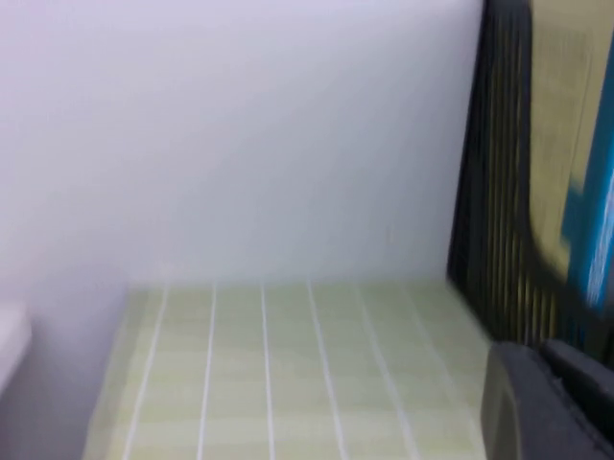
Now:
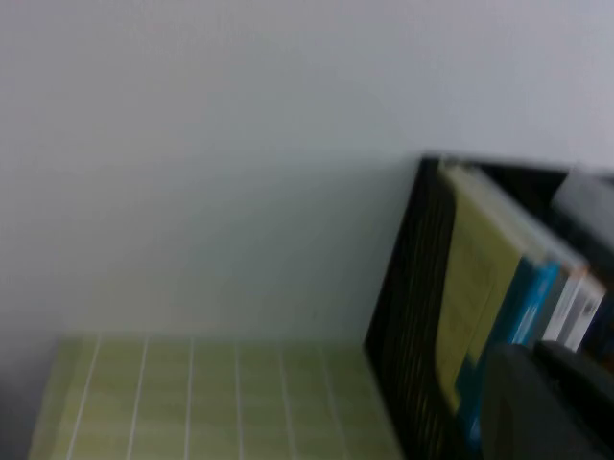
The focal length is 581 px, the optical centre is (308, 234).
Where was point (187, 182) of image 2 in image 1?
[234, 62]
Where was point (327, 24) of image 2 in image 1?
out of view
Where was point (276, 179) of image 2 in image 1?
[325, 50]
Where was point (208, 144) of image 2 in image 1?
[251, 14]
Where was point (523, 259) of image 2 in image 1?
out of view
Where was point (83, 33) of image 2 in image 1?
out of view
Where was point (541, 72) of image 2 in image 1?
out of view
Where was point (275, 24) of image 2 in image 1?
out of view
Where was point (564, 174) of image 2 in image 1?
out of view
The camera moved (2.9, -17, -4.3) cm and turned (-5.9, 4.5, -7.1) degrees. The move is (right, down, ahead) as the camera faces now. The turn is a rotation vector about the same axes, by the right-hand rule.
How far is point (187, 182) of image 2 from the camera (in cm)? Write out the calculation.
Same point in image 1: (234, 62)
Lens distortion: small
With the camera's turn undone = (234, 62) rotated by (5.9, -4.5, 7.1) degrees = (210, -19)
Disparity in y = -19 − 182 = -201 px
Pixels from centre = -19 − 234 = -253 px
Depth = (focal length × move down − pixels from centre × move ahead) ÷ disparity = (581 × (-17) − (-253) × (-4.3)) ÷ (-201) = (-9877 − 1087.9) ÷ (-201) = -10964.9 ÷ (-201) = 54.6 cm
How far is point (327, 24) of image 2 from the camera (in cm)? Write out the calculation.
Same point in image 1: out of view, so can't triangulate
Estimated depth ≈ 48.9 cm
